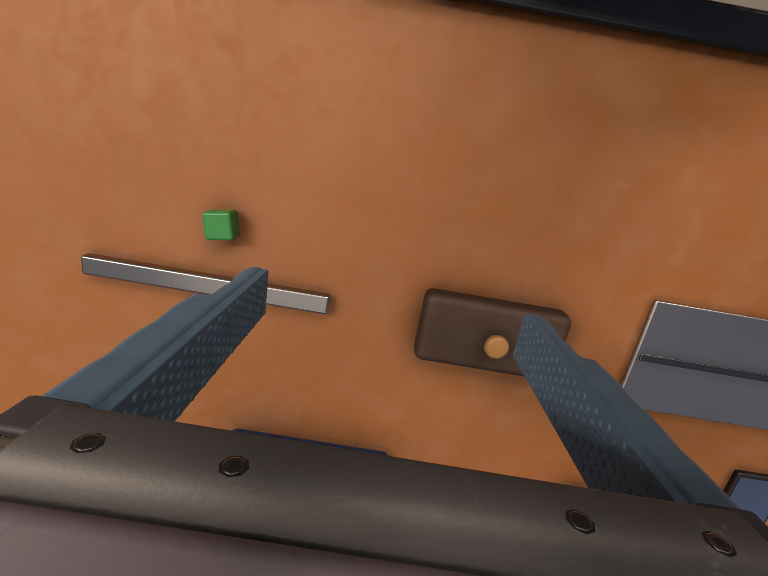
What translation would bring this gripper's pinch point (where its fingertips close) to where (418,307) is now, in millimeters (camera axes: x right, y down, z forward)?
(30, 7, 200)

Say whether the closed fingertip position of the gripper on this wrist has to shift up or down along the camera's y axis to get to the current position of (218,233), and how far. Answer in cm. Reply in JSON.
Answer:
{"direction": "up", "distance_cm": 6.2}

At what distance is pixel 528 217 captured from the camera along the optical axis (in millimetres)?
378

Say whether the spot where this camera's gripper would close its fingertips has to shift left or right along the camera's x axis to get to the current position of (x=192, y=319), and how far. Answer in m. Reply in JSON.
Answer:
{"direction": "left", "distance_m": 0.069}

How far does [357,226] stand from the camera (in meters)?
0.385

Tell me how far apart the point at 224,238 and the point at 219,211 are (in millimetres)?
24

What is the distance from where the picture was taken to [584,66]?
0.339 m

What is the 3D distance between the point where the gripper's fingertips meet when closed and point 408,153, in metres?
0.205

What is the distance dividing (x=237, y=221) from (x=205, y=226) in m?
0.028

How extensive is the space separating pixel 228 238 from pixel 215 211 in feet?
0.085

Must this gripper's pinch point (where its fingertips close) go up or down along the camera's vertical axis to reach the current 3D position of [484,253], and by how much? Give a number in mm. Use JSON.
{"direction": "up", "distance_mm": 46}

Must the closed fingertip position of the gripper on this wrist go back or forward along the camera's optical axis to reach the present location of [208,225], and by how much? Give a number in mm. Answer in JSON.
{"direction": "forward", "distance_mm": 158}

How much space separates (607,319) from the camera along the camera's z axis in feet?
1.334

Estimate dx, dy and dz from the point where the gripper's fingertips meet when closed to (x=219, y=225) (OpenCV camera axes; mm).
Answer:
(-152, -69, 158)

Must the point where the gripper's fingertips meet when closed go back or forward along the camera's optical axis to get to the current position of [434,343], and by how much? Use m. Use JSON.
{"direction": "forward", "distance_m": 0.181}

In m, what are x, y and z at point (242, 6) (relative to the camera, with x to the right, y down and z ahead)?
(-0.115, -0.229, 0.332)

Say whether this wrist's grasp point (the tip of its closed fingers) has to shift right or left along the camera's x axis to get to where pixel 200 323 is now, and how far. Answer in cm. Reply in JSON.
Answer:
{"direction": "left", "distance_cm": 6.6}

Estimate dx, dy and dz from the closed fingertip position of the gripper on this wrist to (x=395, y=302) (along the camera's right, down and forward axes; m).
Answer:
(0.007, 0.002, 0.199)

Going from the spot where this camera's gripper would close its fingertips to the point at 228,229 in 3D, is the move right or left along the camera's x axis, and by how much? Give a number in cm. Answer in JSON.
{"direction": "left", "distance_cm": 14.4}

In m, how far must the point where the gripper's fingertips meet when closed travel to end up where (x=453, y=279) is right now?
0.201
